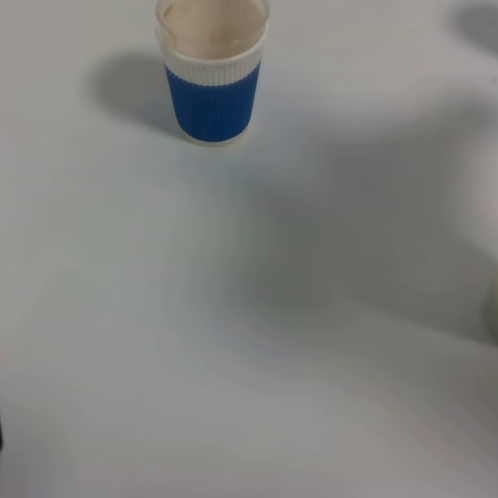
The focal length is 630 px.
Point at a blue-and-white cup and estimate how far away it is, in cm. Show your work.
Location: (212, 38)
Edges: (166, 73), (258, 73)
Size in the image = 258 - 166 = 92 px
Real size ≈ 5.9 cm
Depth = focal length · real size / size in the image = 630 · 5.9 / 92 = 40.4 cm
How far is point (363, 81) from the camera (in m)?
0.499
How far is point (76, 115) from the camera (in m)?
0.471
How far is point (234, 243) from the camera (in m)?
0.397
